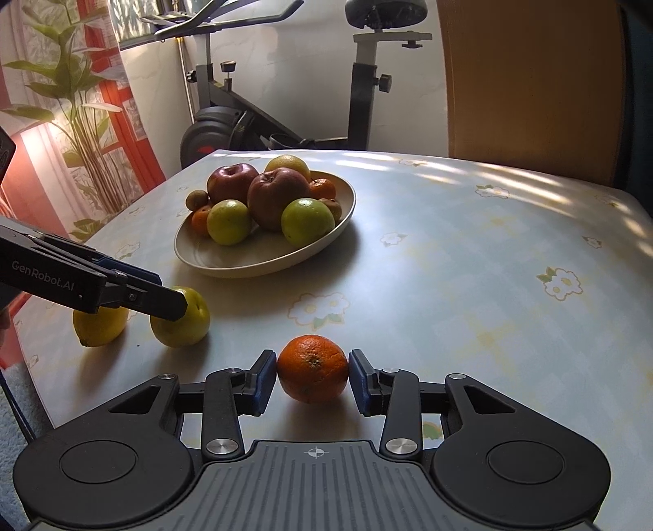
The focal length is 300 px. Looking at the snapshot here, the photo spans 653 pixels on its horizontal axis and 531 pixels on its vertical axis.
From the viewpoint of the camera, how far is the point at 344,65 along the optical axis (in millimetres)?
897

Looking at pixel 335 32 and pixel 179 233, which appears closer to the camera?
pixel 179 233

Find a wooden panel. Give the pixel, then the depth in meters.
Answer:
[530, 82], 0.286 meters

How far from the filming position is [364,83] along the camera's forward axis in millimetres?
680

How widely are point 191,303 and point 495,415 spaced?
0.647 ft

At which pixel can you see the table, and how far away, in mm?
(469, 286), 214 mm

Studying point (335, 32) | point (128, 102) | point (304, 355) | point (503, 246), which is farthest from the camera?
point (335, 32)

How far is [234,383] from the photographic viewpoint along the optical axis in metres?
0.101

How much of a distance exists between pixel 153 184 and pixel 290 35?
76.3cm

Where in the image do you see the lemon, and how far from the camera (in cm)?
[100, 325], 21.5 cm

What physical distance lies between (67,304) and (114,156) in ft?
2.831

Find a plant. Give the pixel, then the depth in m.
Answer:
[78, 123], 0.563 m

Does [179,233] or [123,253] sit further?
[123,253]

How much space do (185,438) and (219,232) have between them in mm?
197

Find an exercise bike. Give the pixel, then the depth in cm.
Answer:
(253, 123), 91.0 cm

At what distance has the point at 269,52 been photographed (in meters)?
0.953

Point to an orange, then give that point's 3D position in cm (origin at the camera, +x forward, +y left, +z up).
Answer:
(312,368), at (13.5, 0.0, -3.7)

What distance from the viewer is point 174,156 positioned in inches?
47.71

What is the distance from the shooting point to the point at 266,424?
0.548ft

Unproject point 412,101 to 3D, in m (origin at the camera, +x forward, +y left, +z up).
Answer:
(0.899, -0.353, 0.653)

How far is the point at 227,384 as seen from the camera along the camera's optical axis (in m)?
0.091

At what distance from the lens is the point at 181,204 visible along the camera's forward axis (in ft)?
1.469

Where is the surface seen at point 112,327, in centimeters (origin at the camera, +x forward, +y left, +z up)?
(22.6, 17.7, -3.7)
